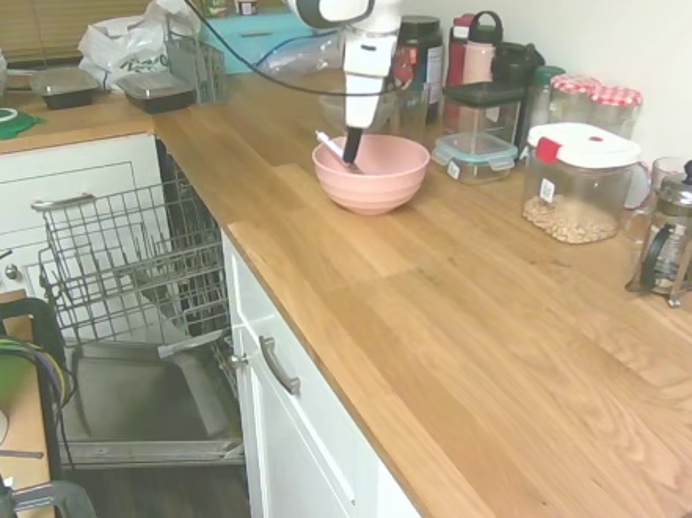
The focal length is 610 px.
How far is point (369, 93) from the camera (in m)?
0.850
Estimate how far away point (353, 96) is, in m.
0.853
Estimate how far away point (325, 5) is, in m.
0.769
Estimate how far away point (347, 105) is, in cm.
86.2
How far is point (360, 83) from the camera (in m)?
0.846
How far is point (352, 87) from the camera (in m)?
0.847
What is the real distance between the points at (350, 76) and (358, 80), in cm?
1.3
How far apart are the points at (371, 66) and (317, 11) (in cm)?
10.7
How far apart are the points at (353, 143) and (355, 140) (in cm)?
0.7
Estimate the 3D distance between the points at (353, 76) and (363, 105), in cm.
4.3
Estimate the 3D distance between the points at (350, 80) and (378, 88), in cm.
4.1
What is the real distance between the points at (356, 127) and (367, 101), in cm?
7.9
